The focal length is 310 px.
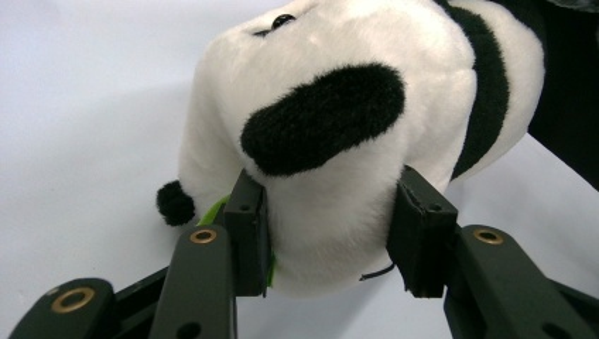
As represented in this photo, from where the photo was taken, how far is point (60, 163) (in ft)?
0.52

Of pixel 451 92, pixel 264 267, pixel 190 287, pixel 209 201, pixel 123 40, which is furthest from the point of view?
pixel 123 40

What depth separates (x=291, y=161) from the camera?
8.4 cm

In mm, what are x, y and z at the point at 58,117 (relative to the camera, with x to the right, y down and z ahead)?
(-137, -30, 173)

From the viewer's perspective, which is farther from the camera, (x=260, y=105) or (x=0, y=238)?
(x=0, y=238)

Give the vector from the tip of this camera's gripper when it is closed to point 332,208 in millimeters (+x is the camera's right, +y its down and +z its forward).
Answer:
(0, 3, -28)

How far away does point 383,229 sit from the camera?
0.09 m

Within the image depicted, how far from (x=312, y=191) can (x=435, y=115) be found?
50 mm

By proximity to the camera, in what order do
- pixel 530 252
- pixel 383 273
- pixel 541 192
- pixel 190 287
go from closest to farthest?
pixel 190 287, pixel 383 273, pixel 530 252, pixel 541 192

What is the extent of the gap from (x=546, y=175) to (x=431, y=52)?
15.40 inches

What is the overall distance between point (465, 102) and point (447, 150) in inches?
0.94

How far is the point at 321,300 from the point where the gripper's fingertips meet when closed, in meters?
0.09

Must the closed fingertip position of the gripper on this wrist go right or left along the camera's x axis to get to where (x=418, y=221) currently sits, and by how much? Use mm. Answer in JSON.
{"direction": "right", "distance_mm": 19}

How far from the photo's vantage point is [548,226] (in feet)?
1.04

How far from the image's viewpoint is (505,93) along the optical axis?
0.442ft

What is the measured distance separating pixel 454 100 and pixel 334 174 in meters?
0.06

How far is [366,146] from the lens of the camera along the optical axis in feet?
0.28

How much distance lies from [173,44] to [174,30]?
0.065 ft

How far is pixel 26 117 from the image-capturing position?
16.6 cm

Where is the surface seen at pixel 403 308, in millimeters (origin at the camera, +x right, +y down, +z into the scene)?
(65, 88, 193)

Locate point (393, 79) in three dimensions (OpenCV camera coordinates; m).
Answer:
(0.029, -0.028, 0.095)

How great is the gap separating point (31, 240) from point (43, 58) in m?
0.12

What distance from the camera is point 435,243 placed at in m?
0.07

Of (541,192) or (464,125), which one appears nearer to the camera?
(464,125)

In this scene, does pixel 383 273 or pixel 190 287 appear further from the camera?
pixel 383 273

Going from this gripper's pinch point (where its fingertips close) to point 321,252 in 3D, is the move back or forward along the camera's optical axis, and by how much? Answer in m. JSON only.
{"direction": "back", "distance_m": 0.021}

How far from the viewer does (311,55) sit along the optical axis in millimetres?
96
